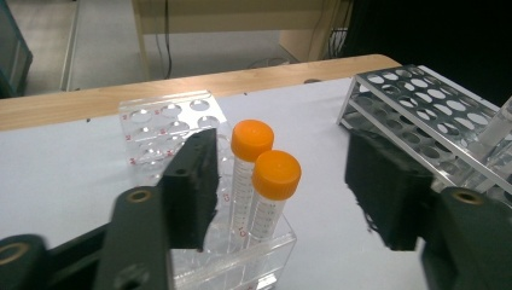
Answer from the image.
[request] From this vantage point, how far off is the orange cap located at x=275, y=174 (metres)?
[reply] ~0.111 metres
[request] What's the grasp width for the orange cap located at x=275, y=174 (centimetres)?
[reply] ~1.9 centimetres
